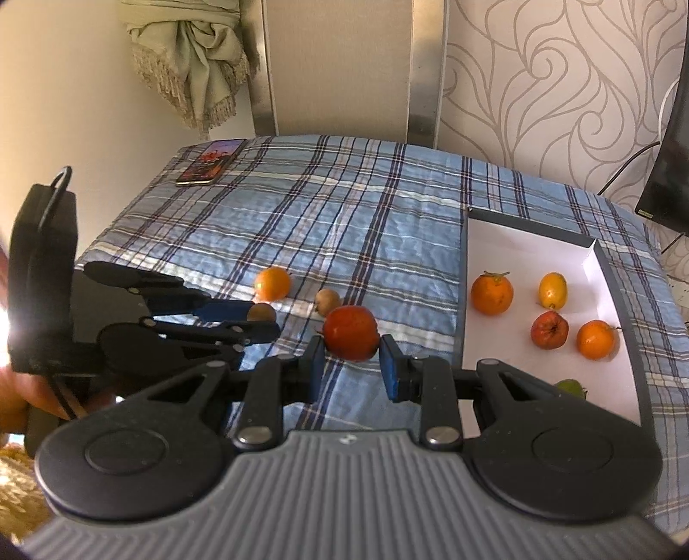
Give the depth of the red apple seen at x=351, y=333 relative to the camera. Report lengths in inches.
about 5.3 in
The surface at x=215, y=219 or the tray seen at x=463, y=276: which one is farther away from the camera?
the surface at x=215, y=219
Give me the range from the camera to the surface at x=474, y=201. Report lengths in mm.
about 409 mm
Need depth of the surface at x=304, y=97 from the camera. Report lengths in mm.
about 570 mm
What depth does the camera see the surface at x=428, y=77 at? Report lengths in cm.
about 46.5 cm
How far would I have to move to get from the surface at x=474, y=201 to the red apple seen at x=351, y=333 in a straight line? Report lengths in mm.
about 344 mm
